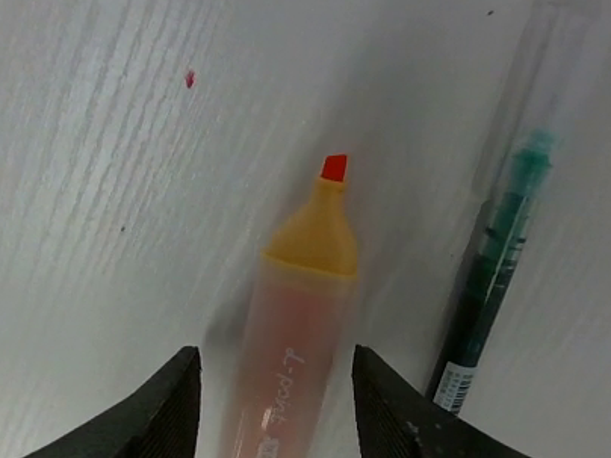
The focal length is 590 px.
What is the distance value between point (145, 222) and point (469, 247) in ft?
0.261

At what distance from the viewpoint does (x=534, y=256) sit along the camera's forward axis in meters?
0.147

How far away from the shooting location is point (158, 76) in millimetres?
138

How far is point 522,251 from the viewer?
147 millimetres

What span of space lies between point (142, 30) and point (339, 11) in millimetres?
44

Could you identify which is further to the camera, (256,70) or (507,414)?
(507,414)

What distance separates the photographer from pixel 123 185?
144mm

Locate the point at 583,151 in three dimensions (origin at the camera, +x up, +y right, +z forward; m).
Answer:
(0.018, 0.064, 0.141)

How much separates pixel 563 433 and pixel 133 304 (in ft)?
0.396

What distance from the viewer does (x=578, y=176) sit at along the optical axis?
0.467 feet

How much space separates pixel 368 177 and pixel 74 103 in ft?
0.234

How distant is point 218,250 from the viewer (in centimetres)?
14.8

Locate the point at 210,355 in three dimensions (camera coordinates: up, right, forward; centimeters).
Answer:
(-3.4, -2.5, 15.5)

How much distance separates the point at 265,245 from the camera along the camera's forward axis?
0.147 metres

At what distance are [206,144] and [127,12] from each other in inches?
1.31

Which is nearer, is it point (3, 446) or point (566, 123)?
point (566, 123)

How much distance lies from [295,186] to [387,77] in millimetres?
32

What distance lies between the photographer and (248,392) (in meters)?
0.146

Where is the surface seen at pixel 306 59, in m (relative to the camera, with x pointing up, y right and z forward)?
(0.038, 0.000, 0.137)

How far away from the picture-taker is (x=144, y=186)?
5.66 inches
